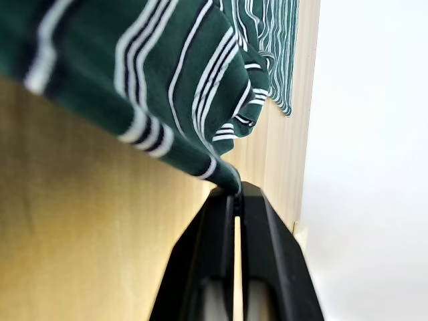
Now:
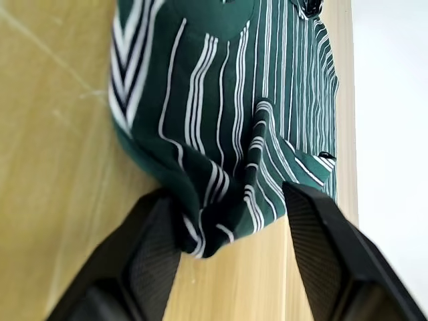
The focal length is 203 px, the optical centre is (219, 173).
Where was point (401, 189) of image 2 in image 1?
[362, 95]
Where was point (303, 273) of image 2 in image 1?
on the gripper
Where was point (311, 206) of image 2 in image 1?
on the gripper
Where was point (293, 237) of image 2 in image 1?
on the gripper
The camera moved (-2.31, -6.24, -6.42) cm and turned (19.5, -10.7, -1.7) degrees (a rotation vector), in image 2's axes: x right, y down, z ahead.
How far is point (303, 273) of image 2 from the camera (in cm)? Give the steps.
In image 1: it moves with the camera, so can't triangulate
Depth ≈ 8.0 cm
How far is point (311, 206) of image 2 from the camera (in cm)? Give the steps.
In image 1: it moves with the camera, so can't triangulate
Depth ≈ 7.0 cm
